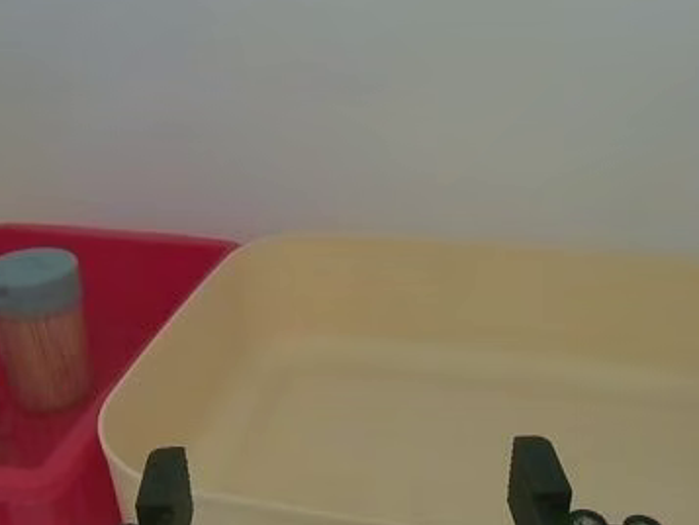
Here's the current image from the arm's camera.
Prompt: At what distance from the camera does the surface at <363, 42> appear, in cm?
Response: 47.2 centimeters

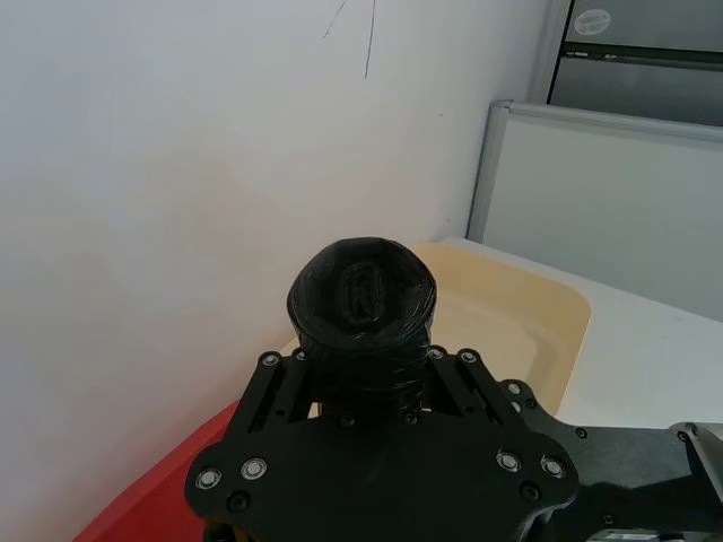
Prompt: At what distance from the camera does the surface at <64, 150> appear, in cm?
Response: 25.7 centimeters

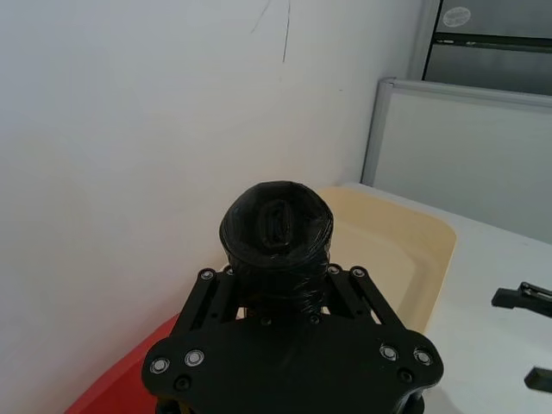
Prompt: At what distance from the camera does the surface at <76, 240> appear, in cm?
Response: 30.8 centimeters

